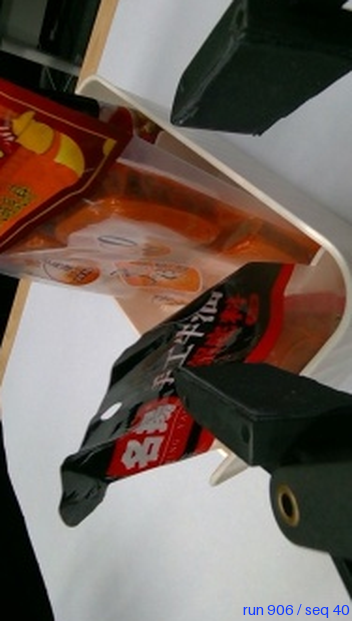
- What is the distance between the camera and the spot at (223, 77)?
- It's roughly 7.4 cm from the lens.
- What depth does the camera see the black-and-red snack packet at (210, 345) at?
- About 14.4 cm.
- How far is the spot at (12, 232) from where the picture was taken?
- That's 19.1 cm.
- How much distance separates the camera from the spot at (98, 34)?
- Approximately 42.8 cm.
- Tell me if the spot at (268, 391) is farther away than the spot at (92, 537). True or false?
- false
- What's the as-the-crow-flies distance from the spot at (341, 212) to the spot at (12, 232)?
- Straight line: 18.1 cm.
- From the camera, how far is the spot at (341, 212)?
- Close to 23.3 cm.
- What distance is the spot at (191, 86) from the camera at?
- 8.2 cm from the camera.
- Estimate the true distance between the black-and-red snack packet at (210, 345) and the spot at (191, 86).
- My estimate is 8.6 cm.
